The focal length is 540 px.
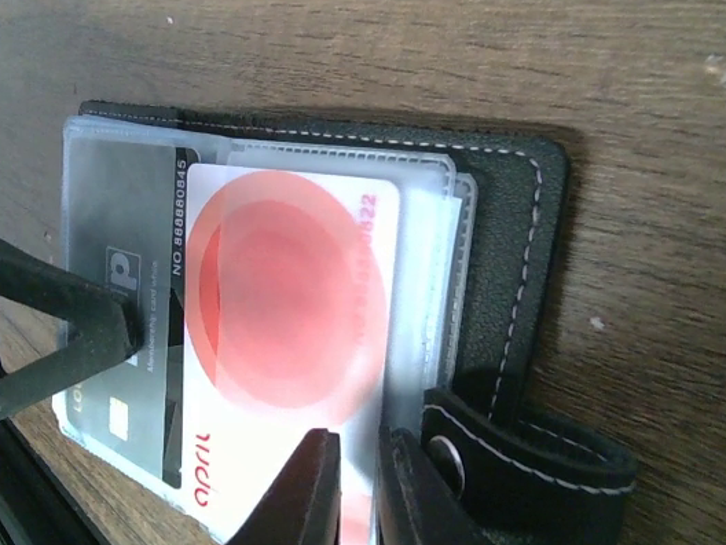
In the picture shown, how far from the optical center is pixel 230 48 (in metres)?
0.127

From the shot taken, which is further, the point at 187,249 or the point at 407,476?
the point at 187,249

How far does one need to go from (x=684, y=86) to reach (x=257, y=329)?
8.3cm

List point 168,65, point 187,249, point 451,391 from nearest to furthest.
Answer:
point 451,391
point 187,249
point 168,65

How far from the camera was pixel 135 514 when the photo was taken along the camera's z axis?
0.556ft

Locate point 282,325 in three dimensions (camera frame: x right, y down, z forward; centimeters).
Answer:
(-1.6, 1.0, 10.5)

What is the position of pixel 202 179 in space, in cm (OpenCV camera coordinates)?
(-3.5, -2.0, 11.6)

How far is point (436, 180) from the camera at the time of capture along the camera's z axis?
0.085 metres

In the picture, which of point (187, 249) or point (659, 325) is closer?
point (659, 325)

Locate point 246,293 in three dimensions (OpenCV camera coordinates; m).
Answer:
(-0.024, 0.004, 0.110)

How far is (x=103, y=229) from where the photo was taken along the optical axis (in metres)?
0.142

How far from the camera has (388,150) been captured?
0.093m

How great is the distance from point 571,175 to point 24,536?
0.875 feet

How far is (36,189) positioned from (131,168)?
99 mm

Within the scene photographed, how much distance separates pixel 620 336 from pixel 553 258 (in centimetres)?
1.5

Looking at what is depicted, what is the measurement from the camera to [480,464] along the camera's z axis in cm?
7.7

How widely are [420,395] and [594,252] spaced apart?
0.036 m

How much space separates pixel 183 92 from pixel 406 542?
4.80 inches

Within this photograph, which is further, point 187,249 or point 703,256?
point 187,249

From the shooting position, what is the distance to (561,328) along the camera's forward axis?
0.273ft

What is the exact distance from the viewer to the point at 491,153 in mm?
84

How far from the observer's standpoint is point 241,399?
4.52 inches

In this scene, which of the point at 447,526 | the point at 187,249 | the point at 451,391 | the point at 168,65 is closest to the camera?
the point at 447,526
